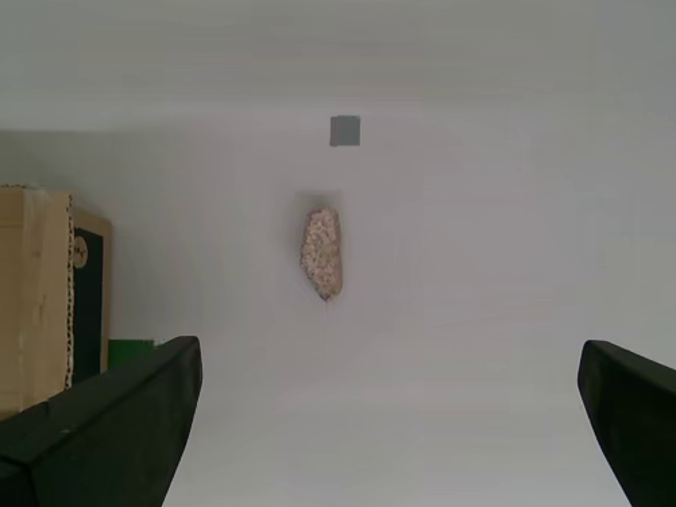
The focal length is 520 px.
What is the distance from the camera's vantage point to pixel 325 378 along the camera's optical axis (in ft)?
1.34

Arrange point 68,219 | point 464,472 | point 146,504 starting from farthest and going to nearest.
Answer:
point 464,472, point 68,219, point 146,504

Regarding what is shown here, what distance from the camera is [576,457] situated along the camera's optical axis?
1.322ft

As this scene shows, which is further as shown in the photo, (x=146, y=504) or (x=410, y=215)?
(x=410, y=215)

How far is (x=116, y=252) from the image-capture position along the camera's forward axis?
42.1cm

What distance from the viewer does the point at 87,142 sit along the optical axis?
1.419 ft

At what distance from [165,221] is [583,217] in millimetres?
342

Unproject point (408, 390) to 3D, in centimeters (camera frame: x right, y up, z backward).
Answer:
(5.6, -10.8, -40.9)

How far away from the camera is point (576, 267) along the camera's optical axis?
42.3 cm

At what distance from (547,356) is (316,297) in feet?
0.62

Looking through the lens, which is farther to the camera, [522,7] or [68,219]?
[522,7]

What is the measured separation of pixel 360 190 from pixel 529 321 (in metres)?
0.17

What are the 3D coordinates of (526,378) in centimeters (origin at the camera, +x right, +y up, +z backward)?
(15.1, -10.0, -41.1)

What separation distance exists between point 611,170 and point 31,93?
0.49 metres

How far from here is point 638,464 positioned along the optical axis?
0.09m

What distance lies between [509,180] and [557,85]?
95 mm

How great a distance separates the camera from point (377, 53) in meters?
0.45

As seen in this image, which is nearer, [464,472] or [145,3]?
[464,472]

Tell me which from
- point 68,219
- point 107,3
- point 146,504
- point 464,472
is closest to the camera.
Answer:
point 146,504

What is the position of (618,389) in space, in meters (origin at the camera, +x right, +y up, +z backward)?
(0.050, -0.024, -0.091)

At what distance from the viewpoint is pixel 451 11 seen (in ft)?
1.49

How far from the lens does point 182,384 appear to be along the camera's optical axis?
0.314ft

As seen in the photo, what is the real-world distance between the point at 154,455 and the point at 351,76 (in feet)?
1.33
